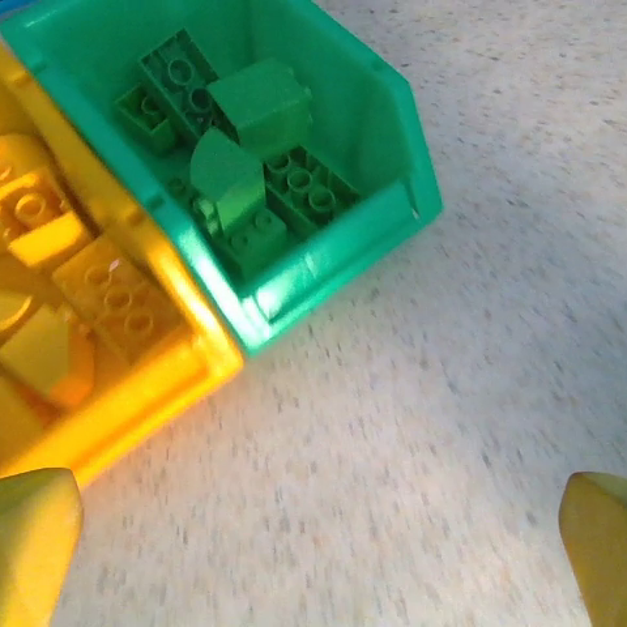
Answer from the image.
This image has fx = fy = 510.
Which way should I slide the picture under the crop box to centre the yellow bin at pixel [56, 332], left or right?
[A] left [B] right
[B] right
Hooking the yellow bin at pixel [56, 332] and towing it rightward across the picture would take it which way, away from the centre or toward the centre?
[A] toward the centre [B] away from the centre
[A] toward the centre
